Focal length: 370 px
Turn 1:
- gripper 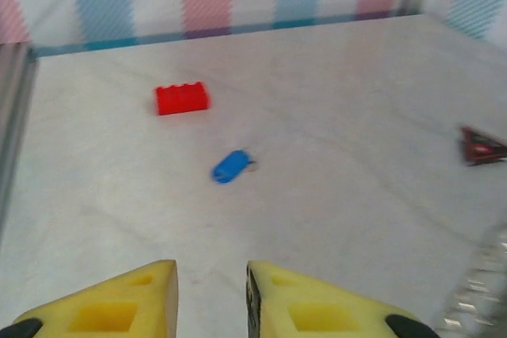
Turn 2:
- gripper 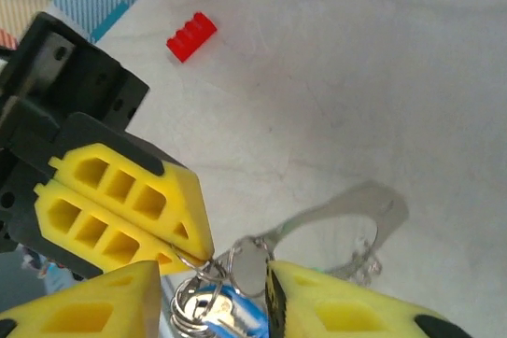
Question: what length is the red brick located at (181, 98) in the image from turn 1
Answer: 6.6 centimetres

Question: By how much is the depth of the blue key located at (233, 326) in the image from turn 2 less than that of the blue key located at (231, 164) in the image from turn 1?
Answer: 22.3 centimetres

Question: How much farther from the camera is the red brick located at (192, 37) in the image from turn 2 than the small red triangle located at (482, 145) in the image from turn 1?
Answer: 8.7 centimetres

